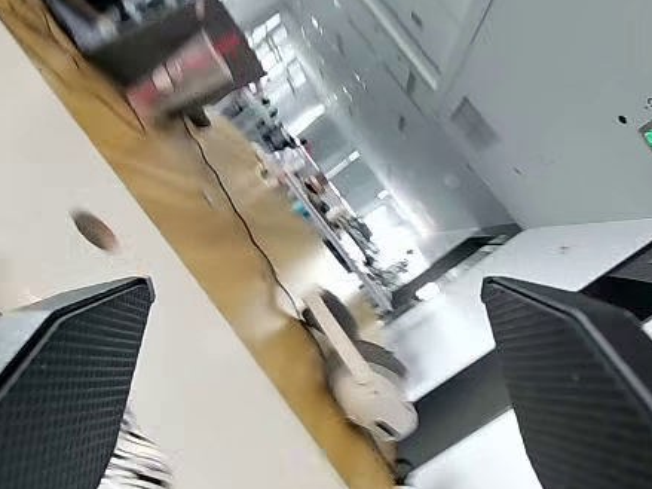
Q: distance between the surface at (x=614, y=335) and the surface at (x=165, y=219)? (Unit: inches) Answer in JSON.
=> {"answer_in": 22.1}
the camera and the surface at (x=279, y=422) more than 8.8 inches apart? Answer in JSON.
=> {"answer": true}
Give me the depth of the surface at (x=104, y=168). (Unit: inches) Answer in JSON.
=> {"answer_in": 20.0}
Quick one: the surface at (x=614, y=335) or the surface at (x=165, y=219), which is farther out from the camera? Answer in JSON.
=> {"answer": "surface at (x=165, y=219)"}
What is the depth value of the surface at (x=119, y=40)? (Unit: inches) Answer in JSON.
=> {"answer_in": 29.3}
Range to the surface at (x=92, y=76)? (Unit: inches) Answer in JSON.
=> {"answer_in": 28.0}
